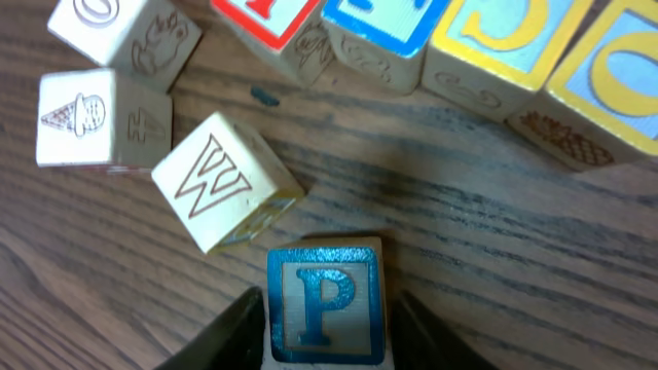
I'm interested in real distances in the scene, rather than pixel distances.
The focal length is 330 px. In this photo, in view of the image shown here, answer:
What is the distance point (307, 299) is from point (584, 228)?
0.286 ft

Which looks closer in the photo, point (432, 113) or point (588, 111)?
point (588, 111)

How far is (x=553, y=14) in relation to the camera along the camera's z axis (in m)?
0.080

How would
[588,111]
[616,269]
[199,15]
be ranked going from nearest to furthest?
[588,111] → [616,269] → [199,15]

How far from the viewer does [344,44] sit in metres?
0.102

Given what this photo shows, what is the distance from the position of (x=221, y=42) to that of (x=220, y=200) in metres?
0.072

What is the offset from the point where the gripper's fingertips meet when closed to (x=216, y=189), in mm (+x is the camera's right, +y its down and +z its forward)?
(-31, -33, 0)

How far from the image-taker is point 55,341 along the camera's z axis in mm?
138

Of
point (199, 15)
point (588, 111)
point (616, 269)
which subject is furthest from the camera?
point (199, 15)

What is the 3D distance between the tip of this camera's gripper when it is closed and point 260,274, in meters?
0.036

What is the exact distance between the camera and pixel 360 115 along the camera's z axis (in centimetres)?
11.8

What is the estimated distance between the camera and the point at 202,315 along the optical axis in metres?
0.125

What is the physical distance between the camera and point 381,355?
0.277 feet

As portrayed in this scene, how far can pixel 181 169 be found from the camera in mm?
98

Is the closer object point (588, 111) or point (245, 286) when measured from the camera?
point (588, 111)

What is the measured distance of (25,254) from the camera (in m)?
0.145

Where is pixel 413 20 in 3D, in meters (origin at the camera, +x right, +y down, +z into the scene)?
(0.023, -0.043, 0.086)

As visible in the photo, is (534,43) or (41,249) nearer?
(534,43)

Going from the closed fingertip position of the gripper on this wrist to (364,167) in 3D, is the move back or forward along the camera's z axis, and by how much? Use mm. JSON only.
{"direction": "forward", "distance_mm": 22}

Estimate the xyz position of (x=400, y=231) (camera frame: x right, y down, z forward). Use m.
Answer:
(0.025, 0.016, 0.112)

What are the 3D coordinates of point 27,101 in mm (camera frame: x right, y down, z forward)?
(-137, -38, 152)

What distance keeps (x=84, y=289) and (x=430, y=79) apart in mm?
156

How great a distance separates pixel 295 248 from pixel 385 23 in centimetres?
6.5

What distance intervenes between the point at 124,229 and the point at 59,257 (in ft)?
0.114

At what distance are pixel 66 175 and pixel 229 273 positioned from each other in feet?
0.289

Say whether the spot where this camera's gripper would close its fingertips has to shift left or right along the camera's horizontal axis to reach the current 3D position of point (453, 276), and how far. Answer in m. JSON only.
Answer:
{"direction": "right", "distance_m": 0.042}

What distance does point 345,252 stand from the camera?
0.293ft
